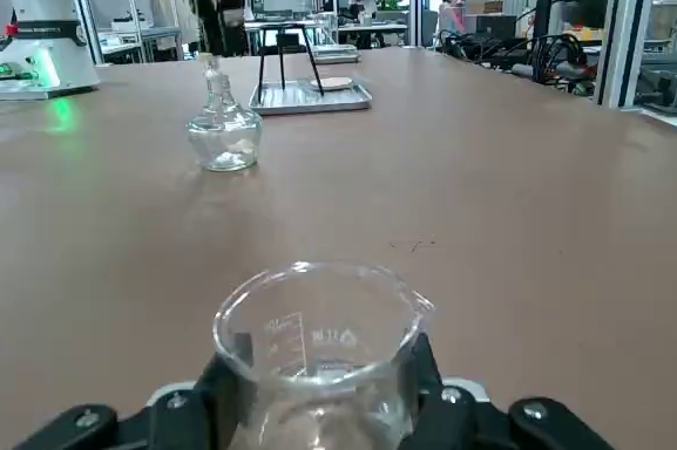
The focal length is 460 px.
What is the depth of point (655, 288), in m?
0.254
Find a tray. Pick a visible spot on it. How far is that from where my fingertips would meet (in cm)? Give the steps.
Where the fingertips would meet: pixel (329, 348), depth ≈ 15.6 cm
Tray: pixel (299, 99), depth ≈ 76.9 cm
Ahead = object depth - fingertip depth = 76.9 - 15.6 = 61.3 cm
Right of the fingertips ≈ -8.4 cm
Down from the fingertips ≈ -20.8 cm
Total distance = √(ahead² + right² + down²) = √(61.3² + (-8.4)² + (-20.8)²) = 65.3 cm
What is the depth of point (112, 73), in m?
1.343
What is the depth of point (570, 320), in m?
0.231
